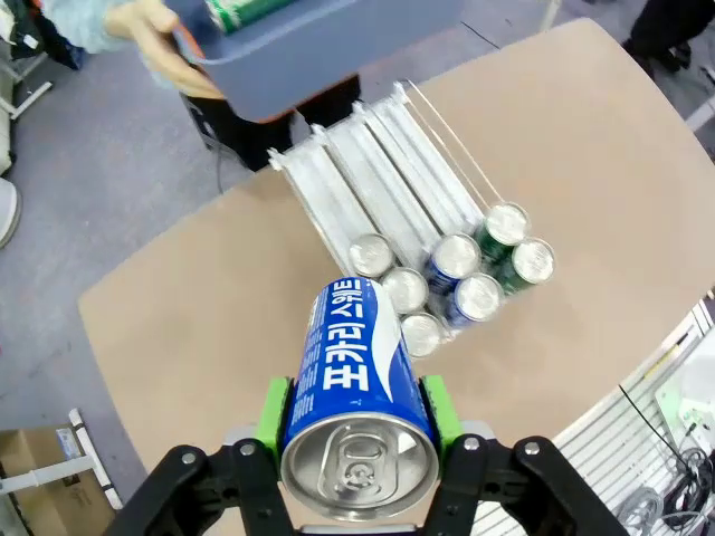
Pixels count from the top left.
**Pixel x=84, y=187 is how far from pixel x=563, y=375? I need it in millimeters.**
2067

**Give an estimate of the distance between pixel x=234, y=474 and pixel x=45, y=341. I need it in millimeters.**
2014

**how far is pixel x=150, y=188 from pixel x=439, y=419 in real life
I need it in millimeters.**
1812

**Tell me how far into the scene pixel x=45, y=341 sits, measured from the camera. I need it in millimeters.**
1464

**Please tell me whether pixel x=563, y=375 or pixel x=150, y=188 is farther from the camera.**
pixel x=150, y=188

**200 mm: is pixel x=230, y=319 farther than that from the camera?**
yes

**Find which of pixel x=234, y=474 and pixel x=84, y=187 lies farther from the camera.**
pixel x=84, y=187

